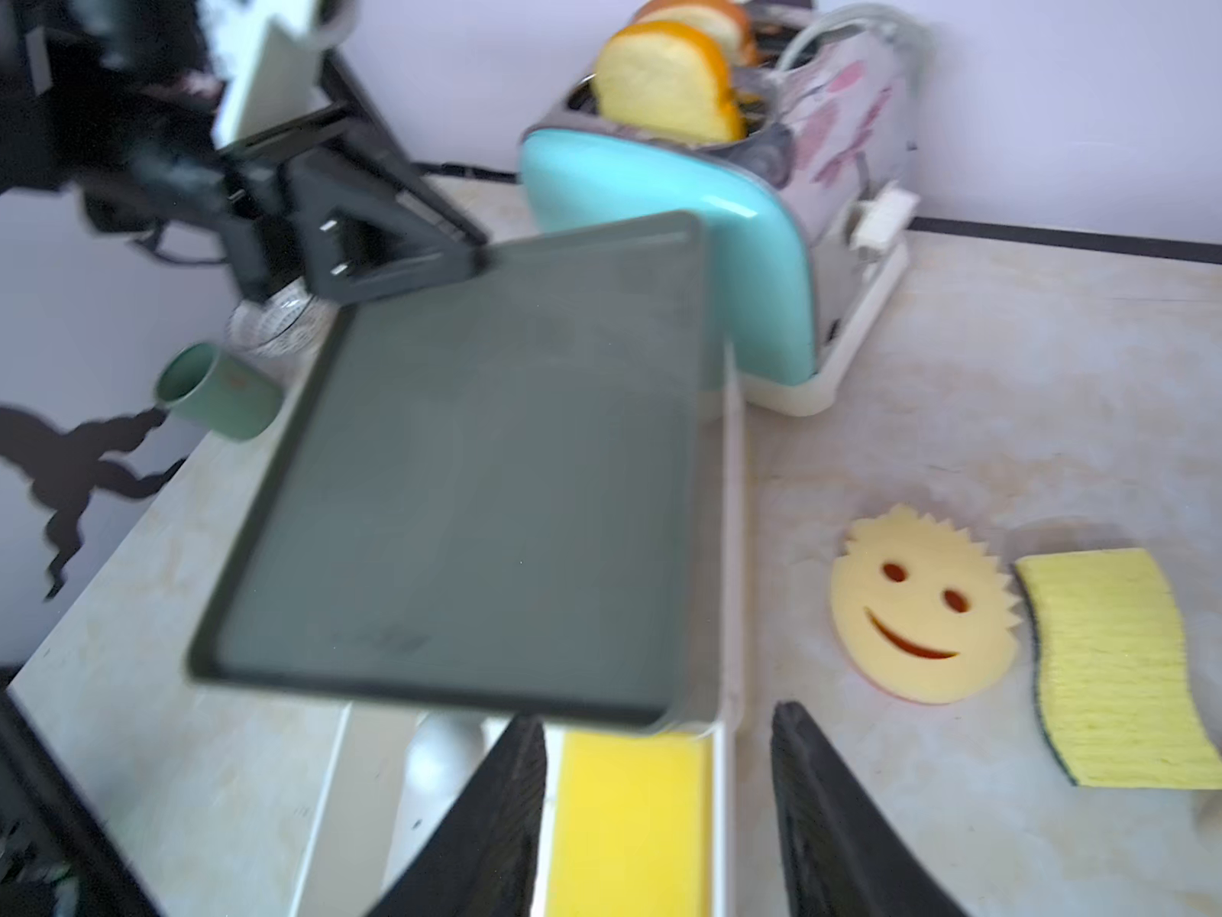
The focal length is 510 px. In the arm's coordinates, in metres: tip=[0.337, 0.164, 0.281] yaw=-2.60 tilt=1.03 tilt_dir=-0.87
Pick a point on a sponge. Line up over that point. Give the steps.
Sponge: at (629, 818)
Spot straight below the gripper: (768, 769)
Error right in the image ≈ -0.056 m
Error up in the image ≈ -0.020 m
Image right, in the arm's axes = (cos(yaw), sin(yaw)) = (cos(-2.60), sin(-2.60)) = (-0.857, -0.516)
Image up, in the arm's axes = (-sin(yaw), cos(yaw)) = (0.516, -0.857)
Move = error right * image right + error up * image up = -0.056 * (-0.857, -0.516) + (-0.020) * (0.516, -0.857) = (0.038, 0.046) m
Target = tip + move = (0.337, 0.164) + (0.038, 0.046) = (0.375, 0.210) m
Length of the move = sqrt(0.038^2 + 0.046^2) = 0.060 m
Lined up before the move (within 0.02 m)? 0.060 >= 0.02, so no
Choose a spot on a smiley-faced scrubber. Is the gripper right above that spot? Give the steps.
Smiley-faced scrubber: at (923, 608)
Spot straight below the gripper: (768, 769)
Error right in the image ≈ 0.101 m
Error up in the image ≈ 0.077 m
Image right, in the arm's axes = (cos(yaw), sin(yaw)) = (cos(-2.60), sin(-2.60)) = (-0.857, -0.516)
Image up, in the arm's axes = (-sin(yaw), cos(yaw)) = (0.516, -0.857)
Move = error right * image right + error up * image up = 0.101 * (-0.857, -0.516) + 0.077 * (0.516, -0.857) = (-0.047, -0.118) m
Target = tip + move = (0.337, 0.164) + (-0.047, -0.118) = (0.290, 0.046) m
Length of the move = sqrt((-0.047)^2 + (-0.118)^2) = 0.127 m
Lined up (within 0.02 m)? 0.127 >= 0.02, so no
